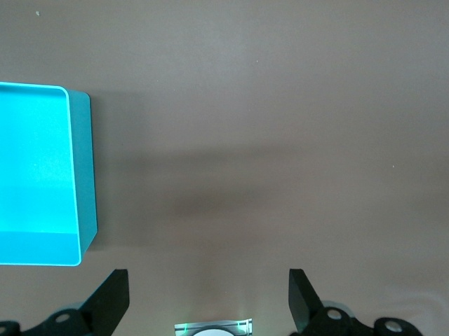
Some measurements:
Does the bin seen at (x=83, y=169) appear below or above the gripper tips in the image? above
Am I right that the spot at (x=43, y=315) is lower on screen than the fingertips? yes
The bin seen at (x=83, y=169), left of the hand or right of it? left
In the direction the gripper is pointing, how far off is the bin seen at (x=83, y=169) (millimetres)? 322
